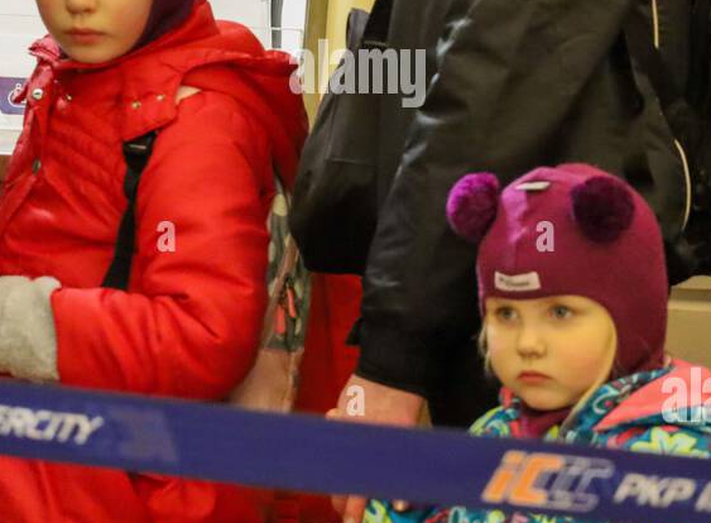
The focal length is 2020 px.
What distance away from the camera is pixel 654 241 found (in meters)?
2.57

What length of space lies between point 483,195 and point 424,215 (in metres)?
0.12

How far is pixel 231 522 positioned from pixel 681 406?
0.95 metres

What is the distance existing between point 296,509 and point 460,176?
94 cm

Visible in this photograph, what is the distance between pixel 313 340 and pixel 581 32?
0.97 m

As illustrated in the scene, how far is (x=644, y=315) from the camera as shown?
2560 mm

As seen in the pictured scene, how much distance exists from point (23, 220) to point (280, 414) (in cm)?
153

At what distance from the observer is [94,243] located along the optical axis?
125 inches

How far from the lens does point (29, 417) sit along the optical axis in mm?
1818

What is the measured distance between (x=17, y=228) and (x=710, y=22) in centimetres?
117

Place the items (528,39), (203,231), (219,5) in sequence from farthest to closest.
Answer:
(219,5), (203,231), (528,39)

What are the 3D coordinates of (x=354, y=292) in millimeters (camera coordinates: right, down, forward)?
(-2, 51, 3342)

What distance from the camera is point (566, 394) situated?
8.34ft

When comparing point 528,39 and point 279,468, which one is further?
point 528,39

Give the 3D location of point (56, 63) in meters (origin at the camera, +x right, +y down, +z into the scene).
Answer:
(-0.48, -0.32, 3.25)

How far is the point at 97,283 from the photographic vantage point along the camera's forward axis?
3.16 m

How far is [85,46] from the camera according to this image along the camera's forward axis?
316 centimetres

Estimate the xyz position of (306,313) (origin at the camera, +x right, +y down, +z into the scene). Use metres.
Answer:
(-0.08, 0.08, 3.25)

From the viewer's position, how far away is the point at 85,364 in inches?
119

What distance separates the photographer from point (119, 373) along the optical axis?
3017 millimetres

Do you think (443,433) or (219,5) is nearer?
(443,433)

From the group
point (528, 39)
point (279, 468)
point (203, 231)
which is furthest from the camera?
point (203, 231)
